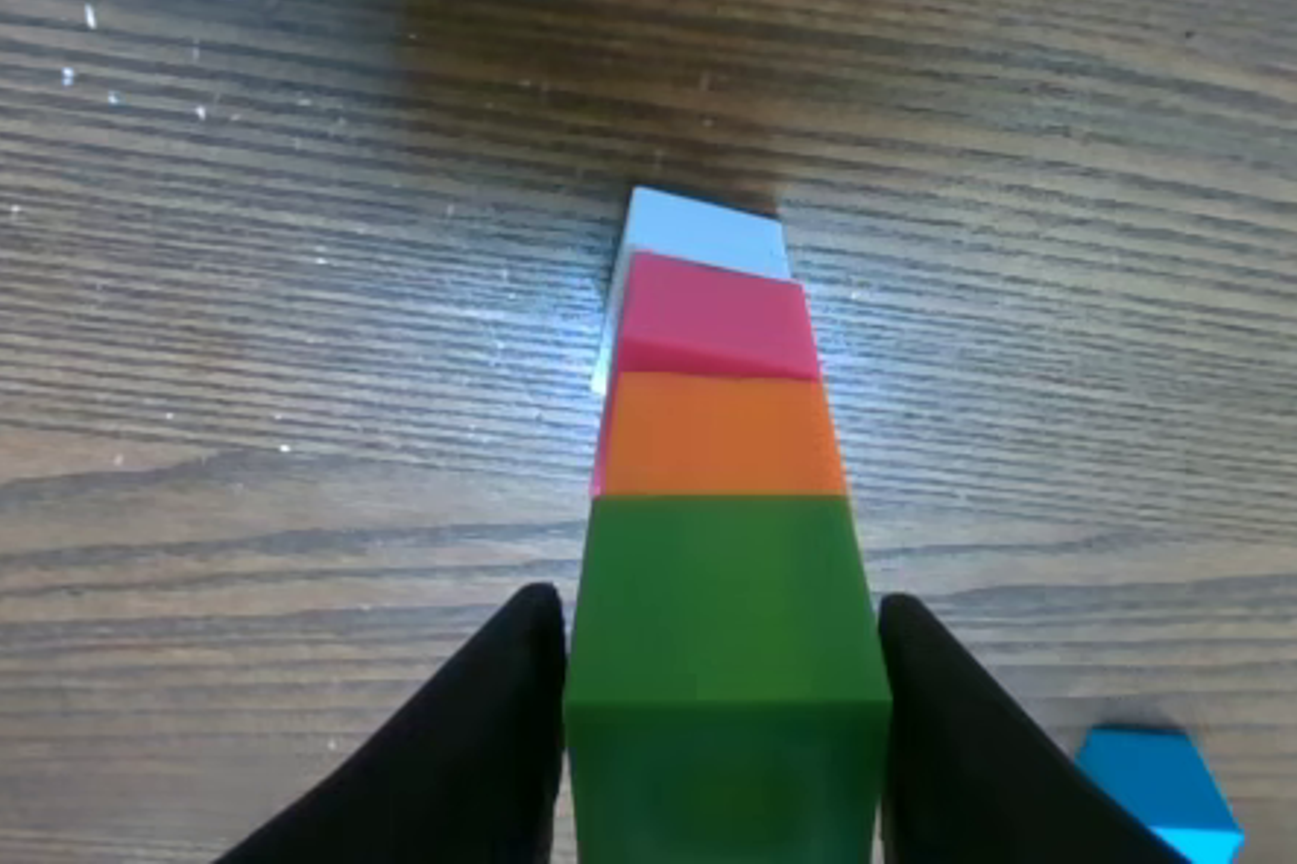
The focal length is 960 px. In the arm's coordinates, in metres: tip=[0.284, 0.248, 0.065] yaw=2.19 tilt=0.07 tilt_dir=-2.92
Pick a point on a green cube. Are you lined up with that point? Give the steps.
Green cube: at (718, 578)
Spot straight below the gripper: (715, 641)
Error right in the image ~ 0.000 m
Error up in the image ~ 0.012 m
Image right, in the arm's axes = (cos(yaw), sin(yaw)) = (cos(2.19), sin(2.19)) = (-0.580, 0.814)
Image up, in the arm's axes = (-sin(yaw), cos(yaw)) = (-0.814, -0.580)
Move = error right * image right + error up * image up = 0.000 * (-0.580, 0.814) + 0.012 * (-0.814, -0.580) = (-0.010, -0.007) m
New position = tip + move = (0.284, 0.248) + (-0.010, -0.007) = (0.274, 0.241) m
Distance to move = sqrt((-0.010)**2 + (-0.007)**2) = 0.012 m
Lined up (within 0.02 m)? 0.012 < 0.02, so yes
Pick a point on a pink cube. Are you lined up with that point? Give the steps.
Pink cube: at (715, 323)
Spot straight below the gripper: (715, 641)
Error right in the image ~ 0.000 m
Error up in the image ~ 0.019 m
Image right, in the arm's axes = (cos(yaw), sin(yaw)) = (cos(2.19), sin(2.19)) = (-0.580, 0.814)
Image up, in the arm's axes = (-sin(yaw), cos(yaw)) = (-0.814, -0.580)
Move = error right * image right + error up * image up = 0.000 * (-0.580, 0.814) + 0.019 * (-0.814, -0.580) = (-0.015, -0.011) m
New position = tip + move = (0.284, 0.248) + (-0.015, -0.011) = (0.269, 0.237) m
Distance to move = sqrt((-0.015)**2 + (-0.011)**2) = 0.019 m
Lined up (within 0.02 m)? 0.019 < 0.02, so yes
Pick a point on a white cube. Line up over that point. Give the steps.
White cube: at (704, 229)
Spot straight below the gripper: (715, 641)
Error right in the image ~ -0.002 m
Error up in the image ~ 0.022 m
Image right, in the arm's axes = (cos(yaw), sin(yaw)) = (cos(2.19), sin(2.19)) = (-0.580, 0.814)
Image up, in the arm's axes = (-sin(yaw), cos(yaw)) = (-0.814, -0.580)
Move = error right * image right + error up * image up = -0.002 * (-0.580, 0.814) + 0.022 * (-0.814, -0.580) = (-0.017, -0.014) m
New position = tip + move = (0.284, 0.248) + (-0.017, -0.014) = (0.267, 0.234) m
Distance to move = sqrt((-0.017)**2 + (-0.014)**2) = 0.022 m
Lined up before the move (within 0.02 m)? 0.022 >= 0.02, so no
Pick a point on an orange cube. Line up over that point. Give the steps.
Orange cube: at (718, 432)
Spot straight below the gripper: (715, 641)
Error right in the image ~ 0.001 m
Error up in the image ~ 0.015 m
Image right, in the arm's axes = (cos(yaw), sin(yaw)) = (cos(2.19), sin(2.19)) = (-0.580, 0.814)
Image up, in the arm's axes = (-sin(yaw), cos(yaw)) = (-0.814, -0.580)
Move = error right * image right + error up * image up = 0.001 * (-0.580, 0.814) + 0.015 * (-0.814, -0.580) = (-0.013, -0.008) m
New position = tip + move = (0.284, 0.248) + (-0.013, -0.008) = (0.271, 0.240) m
Distance to move = sqrt((-0.013)**2 + (-0.008)**2) = 0.015 m
Lined up before the move (within 0.02 m)? 0.015 < 0.02, so yes
